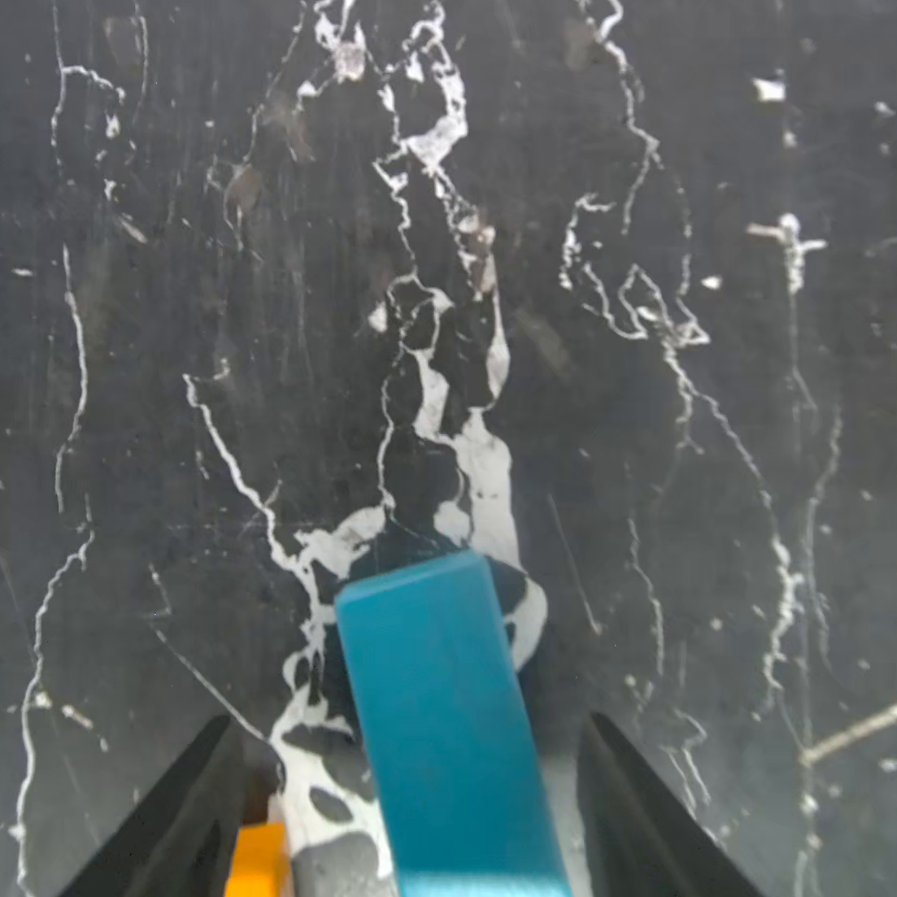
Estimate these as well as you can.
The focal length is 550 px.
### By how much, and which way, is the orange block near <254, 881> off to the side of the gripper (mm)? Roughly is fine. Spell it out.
left twenty-nine millimetres

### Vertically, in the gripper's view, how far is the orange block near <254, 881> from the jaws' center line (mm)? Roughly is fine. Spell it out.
down twenty-six millimetres

